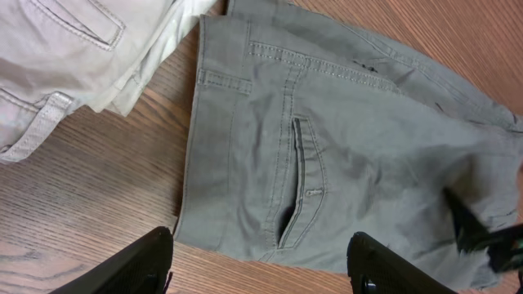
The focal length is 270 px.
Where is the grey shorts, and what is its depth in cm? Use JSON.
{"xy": [341, 126], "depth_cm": 26.3}
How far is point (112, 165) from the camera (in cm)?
22.0
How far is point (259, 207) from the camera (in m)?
0.228
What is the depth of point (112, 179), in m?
0.223
